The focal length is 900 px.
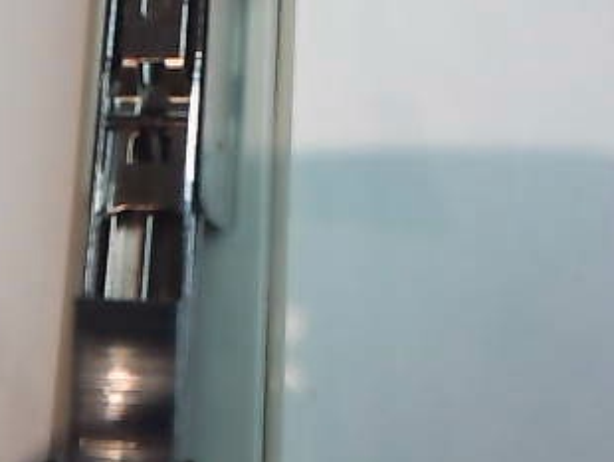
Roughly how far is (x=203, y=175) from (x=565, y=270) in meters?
0.061

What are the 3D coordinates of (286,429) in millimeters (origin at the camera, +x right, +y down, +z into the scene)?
(-4, 32, 152)

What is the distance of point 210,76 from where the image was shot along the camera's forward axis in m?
0.137

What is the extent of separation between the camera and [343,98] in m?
0.158

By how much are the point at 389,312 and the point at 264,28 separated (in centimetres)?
5.3

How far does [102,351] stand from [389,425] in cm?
5.2

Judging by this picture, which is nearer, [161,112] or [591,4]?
[161,112]

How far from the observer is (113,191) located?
13.1 centimetres

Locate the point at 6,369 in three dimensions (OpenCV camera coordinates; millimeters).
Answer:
(-52, 24, 156)

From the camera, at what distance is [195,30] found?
0.132 meters

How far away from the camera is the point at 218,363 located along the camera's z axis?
0.153 m

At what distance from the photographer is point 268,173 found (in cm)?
15.6

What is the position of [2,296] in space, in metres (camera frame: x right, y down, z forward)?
(-0.054, 0.012, 0.157)

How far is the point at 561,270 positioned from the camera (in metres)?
0.153

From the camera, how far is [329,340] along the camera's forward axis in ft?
0.504

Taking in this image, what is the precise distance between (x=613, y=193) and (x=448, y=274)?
30 millimetres

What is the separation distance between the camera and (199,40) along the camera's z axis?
0.433ft

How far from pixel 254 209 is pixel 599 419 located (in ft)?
0.206

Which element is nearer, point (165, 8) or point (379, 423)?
point (165, 8)

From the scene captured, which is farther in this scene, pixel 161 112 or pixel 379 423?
pixel 379 423

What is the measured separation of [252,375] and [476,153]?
5.3 cm
